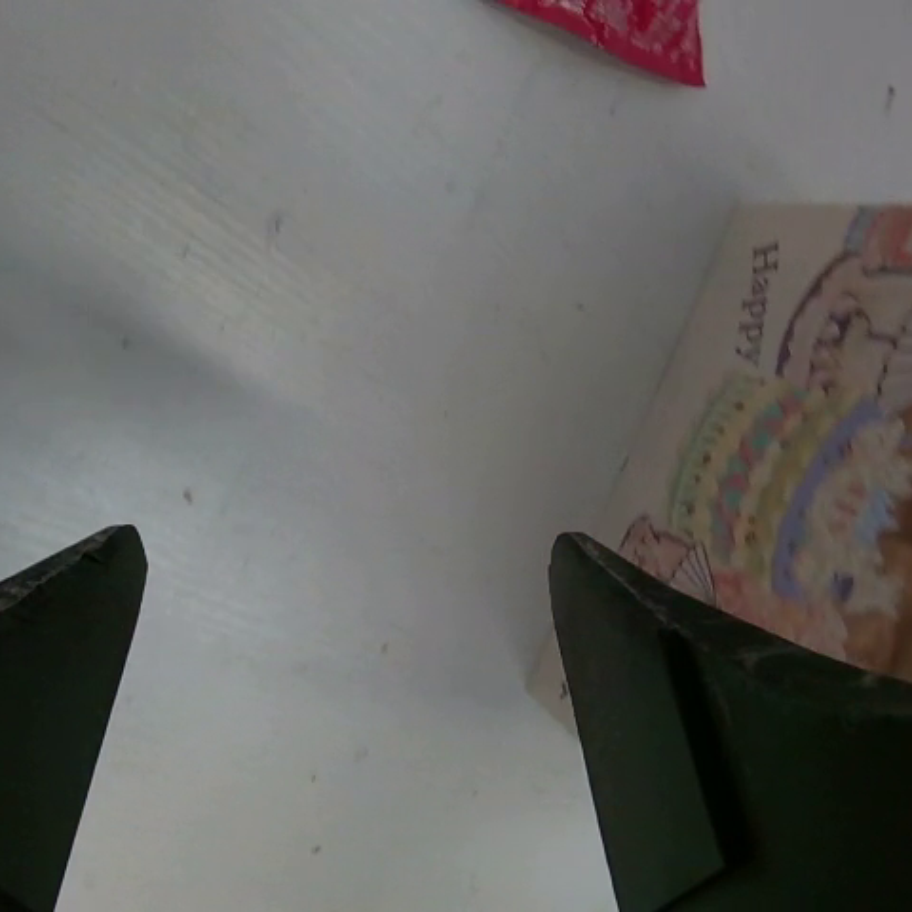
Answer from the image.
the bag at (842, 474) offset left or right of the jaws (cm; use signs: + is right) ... 14.7
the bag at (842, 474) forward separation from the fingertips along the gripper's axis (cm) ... 5.7
